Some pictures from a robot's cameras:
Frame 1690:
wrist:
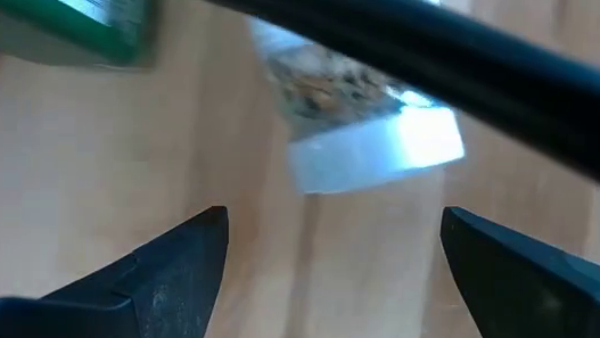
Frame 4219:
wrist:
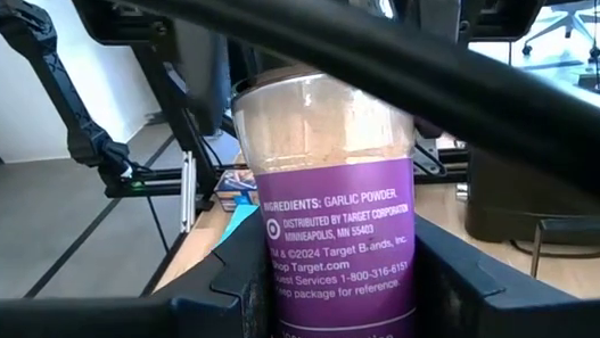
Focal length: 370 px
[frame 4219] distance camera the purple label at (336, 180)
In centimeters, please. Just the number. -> 7.2
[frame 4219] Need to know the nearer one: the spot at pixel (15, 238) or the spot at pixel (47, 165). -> spot at pixel (15, 238)
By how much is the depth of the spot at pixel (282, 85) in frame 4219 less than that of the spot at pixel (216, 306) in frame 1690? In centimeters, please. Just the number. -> 6.0
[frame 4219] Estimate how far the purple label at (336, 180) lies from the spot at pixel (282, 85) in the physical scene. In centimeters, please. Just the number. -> 2.1
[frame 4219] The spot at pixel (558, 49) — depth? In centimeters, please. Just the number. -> 232.7
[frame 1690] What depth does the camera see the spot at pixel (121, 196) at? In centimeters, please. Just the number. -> 13.5
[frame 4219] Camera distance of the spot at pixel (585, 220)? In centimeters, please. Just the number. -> 44.0
